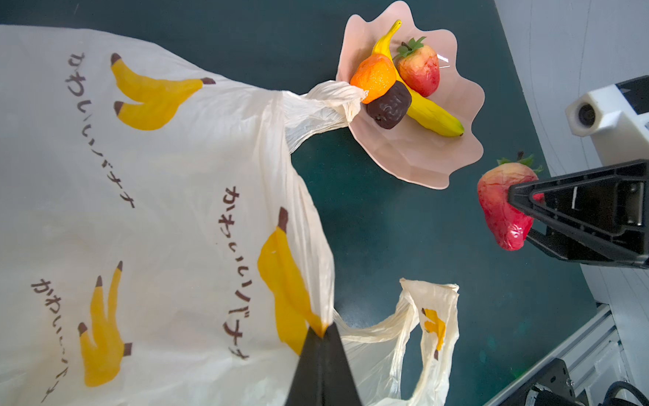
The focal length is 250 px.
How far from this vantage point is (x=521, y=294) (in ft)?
1.461

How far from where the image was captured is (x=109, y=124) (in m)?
0.128

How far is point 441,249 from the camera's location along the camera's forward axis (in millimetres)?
395

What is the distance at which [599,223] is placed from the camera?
0.186 meters

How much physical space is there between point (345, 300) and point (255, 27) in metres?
0.363

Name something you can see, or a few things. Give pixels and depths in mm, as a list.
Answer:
- red strawberry (500, 211): 210 mm

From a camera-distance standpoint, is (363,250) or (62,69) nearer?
(62,69)

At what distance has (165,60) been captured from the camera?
13.1cm

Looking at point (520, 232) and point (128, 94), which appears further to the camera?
point (520, 232)

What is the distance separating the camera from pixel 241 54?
0.323 metres

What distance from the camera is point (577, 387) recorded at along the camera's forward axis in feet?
1.502

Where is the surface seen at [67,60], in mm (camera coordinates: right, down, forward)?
(-134, -69, 127)

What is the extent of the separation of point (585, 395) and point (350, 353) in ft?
1.949

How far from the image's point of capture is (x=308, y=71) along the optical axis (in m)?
0.357

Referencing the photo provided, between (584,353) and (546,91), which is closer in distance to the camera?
(584,353)

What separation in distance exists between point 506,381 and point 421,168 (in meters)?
0.352

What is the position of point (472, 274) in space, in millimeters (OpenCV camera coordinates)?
(243, 109, 410)

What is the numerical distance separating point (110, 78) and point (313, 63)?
11.21 inches
